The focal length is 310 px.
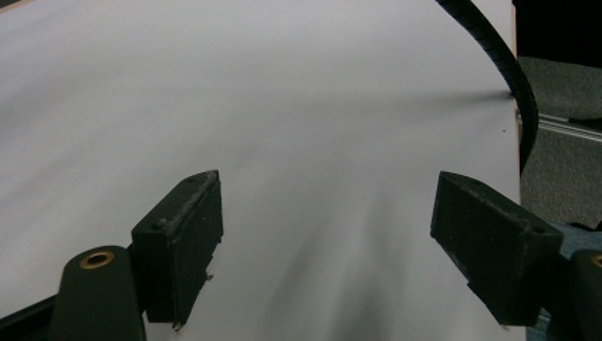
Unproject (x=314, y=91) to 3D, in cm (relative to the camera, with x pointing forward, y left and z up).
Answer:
(22.9, -1.0, 5.9)

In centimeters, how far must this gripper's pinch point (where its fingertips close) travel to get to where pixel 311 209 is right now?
5.1

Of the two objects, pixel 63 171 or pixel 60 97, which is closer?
pixel 63 171

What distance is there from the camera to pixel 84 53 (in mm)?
274

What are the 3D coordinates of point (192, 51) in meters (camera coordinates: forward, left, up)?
(0.272, 0.096, 0.105)

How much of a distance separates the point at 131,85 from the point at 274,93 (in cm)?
11.5

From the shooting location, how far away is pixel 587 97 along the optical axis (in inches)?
47.79

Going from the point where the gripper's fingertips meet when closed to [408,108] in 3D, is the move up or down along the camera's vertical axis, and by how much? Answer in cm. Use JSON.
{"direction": "up", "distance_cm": 5.1}

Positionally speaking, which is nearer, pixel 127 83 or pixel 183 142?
pixel 183 142

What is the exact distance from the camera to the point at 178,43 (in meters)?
0.282

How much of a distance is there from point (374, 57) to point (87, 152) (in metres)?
0.223

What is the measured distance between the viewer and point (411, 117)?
208 millimetres

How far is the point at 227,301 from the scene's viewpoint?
0.133m

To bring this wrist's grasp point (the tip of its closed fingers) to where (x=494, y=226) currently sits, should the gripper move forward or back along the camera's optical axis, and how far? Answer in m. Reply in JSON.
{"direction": "back", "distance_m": 0.040}

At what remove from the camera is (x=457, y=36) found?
278 millimetres

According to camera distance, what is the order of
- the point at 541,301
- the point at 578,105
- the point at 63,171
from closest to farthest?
the point at 541,301
the point at 63,171
the point at 578,105

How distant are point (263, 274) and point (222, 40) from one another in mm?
228

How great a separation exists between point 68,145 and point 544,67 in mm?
1743

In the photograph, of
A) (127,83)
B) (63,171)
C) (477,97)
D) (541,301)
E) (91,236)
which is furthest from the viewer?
(127,83)

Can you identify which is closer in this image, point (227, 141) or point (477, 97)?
point (227, 141)

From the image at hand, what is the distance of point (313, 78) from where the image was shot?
240 millimetres

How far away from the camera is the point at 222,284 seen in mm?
137

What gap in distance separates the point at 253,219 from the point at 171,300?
0.091 meters

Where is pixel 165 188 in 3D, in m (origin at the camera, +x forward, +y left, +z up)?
(0.173, 0.077, -0.010)

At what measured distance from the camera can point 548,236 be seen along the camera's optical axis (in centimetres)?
6.4

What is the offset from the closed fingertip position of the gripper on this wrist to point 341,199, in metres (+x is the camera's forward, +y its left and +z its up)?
(0.052, -0.012, -0.008)

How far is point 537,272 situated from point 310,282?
0.090m
